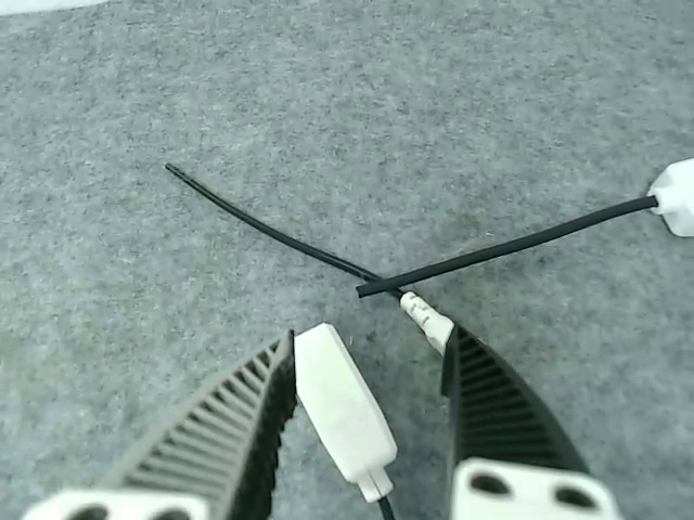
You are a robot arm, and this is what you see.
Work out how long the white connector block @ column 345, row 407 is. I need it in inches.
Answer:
2.2 in.
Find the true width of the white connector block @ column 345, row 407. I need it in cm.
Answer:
Maybe 2.1 cm.
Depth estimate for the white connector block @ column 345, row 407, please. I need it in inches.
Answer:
It's 6.2 in away.
